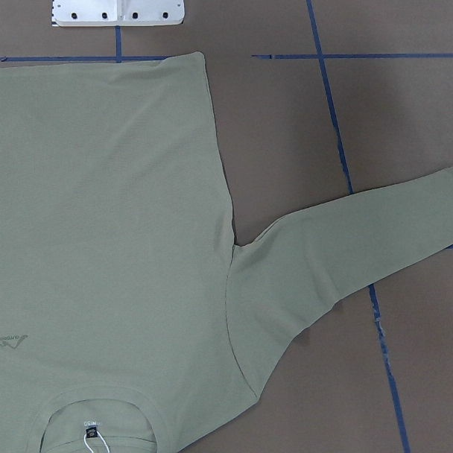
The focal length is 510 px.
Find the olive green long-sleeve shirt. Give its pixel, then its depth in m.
(86, 272), 0.814 m
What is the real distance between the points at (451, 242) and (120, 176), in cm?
57.0
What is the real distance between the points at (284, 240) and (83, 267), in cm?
33.5
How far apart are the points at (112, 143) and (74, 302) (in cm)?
28.4
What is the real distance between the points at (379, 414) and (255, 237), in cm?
31.0
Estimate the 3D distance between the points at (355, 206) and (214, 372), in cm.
37.3
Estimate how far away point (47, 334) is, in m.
0.78
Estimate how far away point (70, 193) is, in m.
0.87
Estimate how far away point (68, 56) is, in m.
1.00
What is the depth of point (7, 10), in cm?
103.2
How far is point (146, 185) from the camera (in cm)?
88.3
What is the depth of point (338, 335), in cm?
79.3
